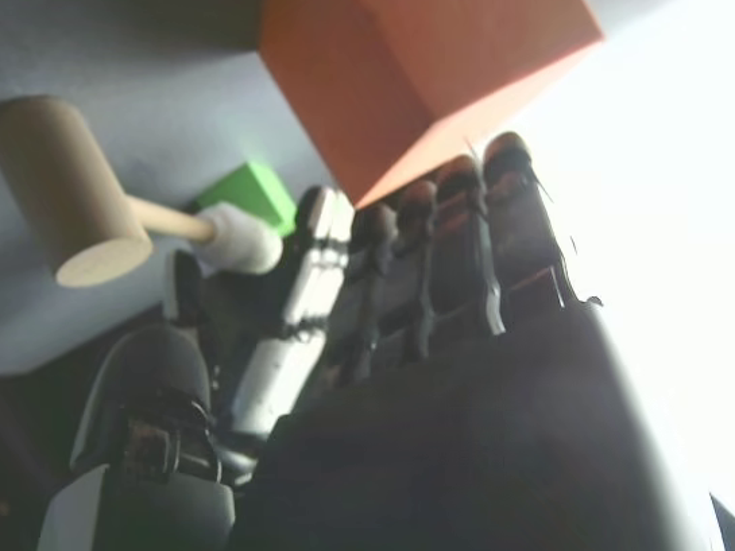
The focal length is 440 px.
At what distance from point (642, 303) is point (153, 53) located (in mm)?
698

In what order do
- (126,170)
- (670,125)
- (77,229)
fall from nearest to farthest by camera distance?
(77,229) → (126,170) → (670,125)

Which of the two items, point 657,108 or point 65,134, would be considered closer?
point 65,134

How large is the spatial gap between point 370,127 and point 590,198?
54.5 cm

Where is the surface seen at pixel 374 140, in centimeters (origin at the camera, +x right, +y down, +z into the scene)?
(0.3, -6.0, 20.2)

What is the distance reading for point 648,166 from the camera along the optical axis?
23.70 inches

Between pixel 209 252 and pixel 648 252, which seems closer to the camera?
pixel 209 252

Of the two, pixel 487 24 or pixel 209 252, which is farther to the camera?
pixel 209 252

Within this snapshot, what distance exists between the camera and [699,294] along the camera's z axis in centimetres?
62.6

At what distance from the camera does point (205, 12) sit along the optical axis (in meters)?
0.21

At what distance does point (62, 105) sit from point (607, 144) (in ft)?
2.08

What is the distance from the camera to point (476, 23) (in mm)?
177

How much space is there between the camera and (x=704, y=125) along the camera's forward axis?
573mm

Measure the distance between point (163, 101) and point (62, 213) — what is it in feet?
0.33

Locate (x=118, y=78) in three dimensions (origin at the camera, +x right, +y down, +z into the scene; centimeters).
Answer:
(-11.6, -9.2, 21.3)

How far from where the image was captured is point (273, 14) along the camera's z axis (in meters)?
0.22

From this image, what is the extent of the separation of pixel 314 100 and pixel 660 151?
55.8 centimetres

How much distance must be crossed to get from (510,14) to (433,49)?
43 millimetres

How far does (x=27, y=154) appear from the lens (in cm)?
18.4

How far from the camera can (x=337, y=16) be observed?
0.18m

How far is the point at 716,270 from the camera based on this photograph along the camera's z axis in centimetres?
61.1

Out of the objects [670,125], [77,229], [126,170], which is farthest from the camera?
[670,125]

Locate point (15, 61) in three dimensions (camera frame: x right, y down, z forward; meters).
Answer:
(-0.132, -0.081, 0.169)
